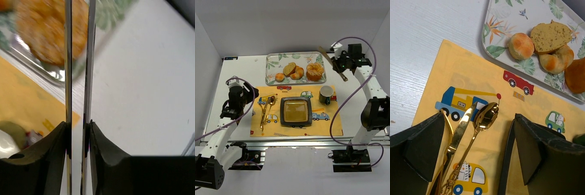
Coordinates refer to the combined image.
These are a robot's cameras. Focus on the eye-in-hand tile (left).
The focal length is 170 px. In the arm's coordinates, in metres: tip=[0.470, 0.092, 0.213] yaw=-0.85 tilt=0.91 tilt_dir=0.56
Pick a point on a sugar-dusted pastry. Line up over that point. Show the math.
Sugar-dusted pastry: pixel (50, 30)
Spot straight below the gripper: (63, 115)
Error right in the image ≈ -0.026 m
Error up in the image ≈ 0.133 m
Image right, in the arm's axes = (cos(yaw), sin(yaw)) = (cos(-0.85), sin(-0.85)) = (0.660, -0.751)
Image up, in the arm's axes = (-sin(yaw), cos(yaw)) = (0.751, 0.660)
Move = error right * image right + error up * image up = -0.026 * (0.660, -0.751) + 0.133 * (0.751, 0.660) = (0.083, 0.107) m
Target = tip + move = (0.470, 0.092) + (0.083, 0.107) = (0.553, 0.199) m
Length of the move = sqrt(0.083^2 + 0.107^2) = 0.135 m
Lined up before moving (within 0.02 m)? 0.135 >= 0.02, so no
